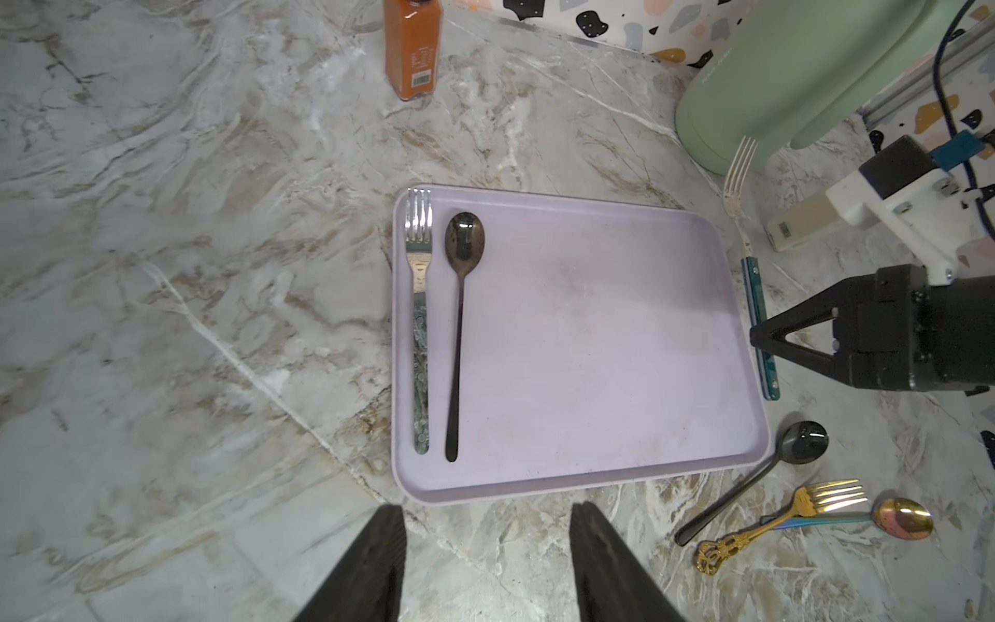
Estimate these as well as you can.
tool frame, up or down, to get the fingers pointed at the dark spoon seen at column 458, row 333 down
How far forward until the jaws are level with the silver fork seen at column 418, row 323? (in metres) approx. 0.201 metres
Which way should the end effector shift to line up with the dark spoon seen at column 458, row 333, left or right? left
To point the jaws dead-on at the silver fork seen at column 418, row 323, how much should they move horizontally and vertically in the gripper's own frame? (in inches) left by 2.5 inches; down by 2.0 inches
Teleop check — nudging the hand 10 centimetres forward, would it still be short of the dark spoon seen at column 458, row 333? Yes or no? yes
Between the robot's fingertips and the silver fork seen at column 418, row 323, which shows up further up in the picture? the silver fork seen at column 418, row 323
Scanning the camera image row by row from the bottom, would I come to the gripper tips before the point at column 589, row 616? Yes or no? no
